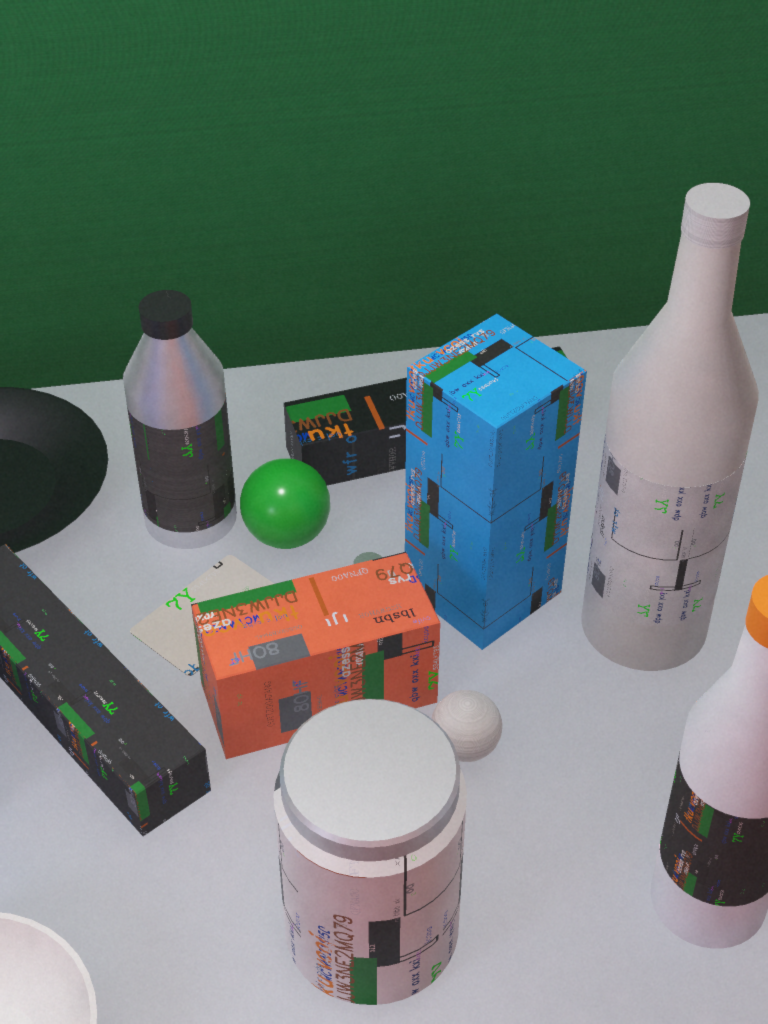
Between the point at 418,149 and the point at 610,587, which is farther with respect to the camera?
the point at 418,149

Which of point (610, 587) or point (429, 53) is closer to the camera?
point (610, 587)

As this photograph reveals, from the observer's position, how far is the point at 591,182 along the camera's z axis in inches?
47.57

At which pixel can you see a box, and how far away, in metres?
(95, 704), 0.862 metres

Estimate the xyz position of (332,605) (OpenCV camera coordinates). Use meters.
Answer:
(-0.028, 0.052, 0.871)

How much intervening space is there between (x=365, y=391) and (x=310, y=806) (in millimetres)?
410

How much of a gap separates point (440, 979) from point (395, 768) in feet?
0.474

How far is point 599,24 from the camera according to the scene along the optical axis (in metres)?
1.116

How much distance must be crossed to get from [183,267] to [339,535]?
306 millimetres

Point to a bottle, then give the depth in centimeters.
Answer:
[674, 453], 80.8 centimeters

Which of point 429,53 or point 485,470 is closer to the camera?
point 485,470

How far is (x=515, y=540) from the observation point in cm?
89.5

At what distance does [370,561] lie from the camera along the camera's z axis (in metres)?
0.894

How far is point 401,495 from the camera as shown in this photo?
3.396ft

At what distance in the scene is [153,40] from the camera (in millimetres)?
1070

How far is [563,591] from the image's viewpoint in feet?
3.197

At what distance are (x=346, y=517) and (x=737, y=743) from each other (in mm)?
383

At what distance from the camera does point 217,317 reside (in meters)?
1.241

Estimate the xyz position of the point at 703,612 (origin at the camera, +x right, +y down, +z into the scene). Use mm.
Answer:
(184, 58, 909)
